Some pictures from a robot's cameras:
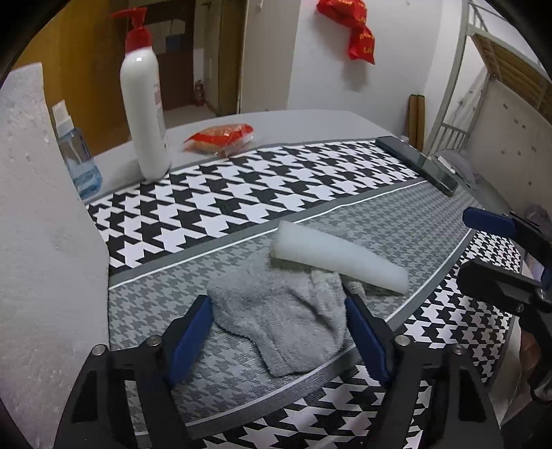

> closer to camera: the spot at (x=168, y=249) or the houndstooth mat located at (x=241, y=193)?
The spot at (x=168, y=249) is the nearer one.
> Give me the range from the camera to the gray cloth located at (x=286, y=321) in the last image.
0.108 m from the camera.
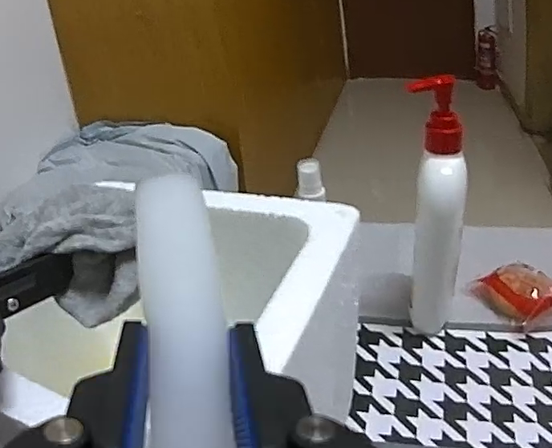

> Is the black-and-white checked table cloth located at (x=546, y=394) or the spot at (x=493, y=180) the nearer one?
Going with the black-and-white checked table cloth located at (x=546, y=394).
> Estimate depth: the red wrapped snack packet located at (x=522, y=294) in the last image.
It's 0.380 m away.
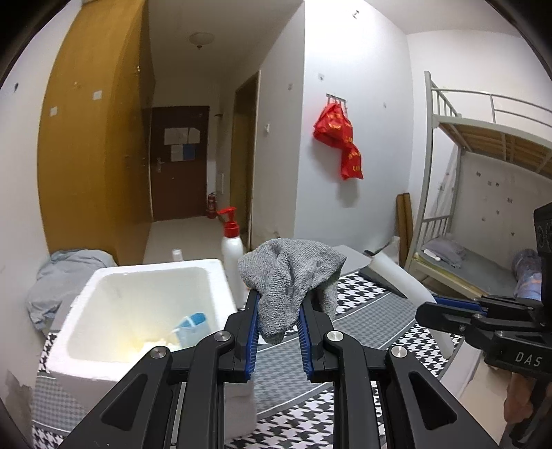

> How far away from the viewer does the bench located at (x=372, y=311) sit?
Estimated at 0.416 m.
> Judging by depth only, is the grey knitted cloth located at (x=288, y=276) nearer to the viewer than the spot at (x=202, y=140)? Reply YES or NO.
YES.
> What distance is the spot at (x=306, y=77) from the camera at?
1.173 m.
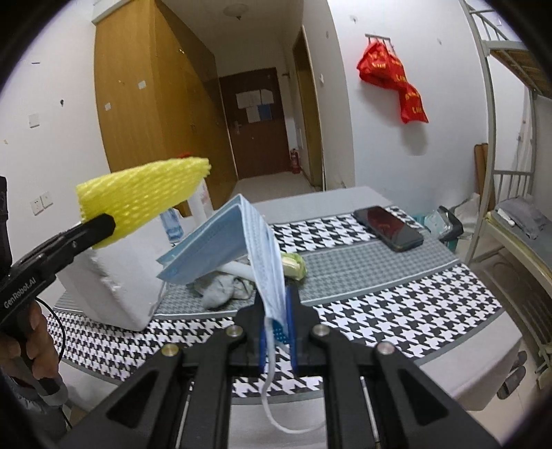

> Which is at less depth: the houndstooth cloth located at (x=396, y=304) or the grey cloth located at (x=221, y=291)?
I'd say the houndstooth cloth.
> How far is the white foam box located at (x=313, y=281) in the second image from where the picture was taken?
I'd say 0.204 m.
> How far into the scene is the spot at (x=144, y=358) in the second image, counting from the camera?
It's roughly 0.104 m from the lens.
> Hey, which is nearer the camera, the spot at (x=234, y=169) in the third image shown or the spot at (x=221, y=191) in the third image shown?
It looks like the spot at (x=234, y=169) in the third image shown is nearer.
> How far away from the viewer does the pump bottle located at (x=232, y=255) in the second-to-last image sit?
0.374 m or so.
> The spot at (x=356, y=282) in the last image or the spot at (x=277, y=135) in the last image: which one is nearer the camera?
The spot at (x=356, y=282) in the last image is nearer.
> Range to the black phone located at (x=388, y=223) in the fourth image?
I'd estimate 0.387 m.
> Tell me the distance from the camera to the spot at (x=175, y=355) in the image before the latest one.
Close to 0.070 m.
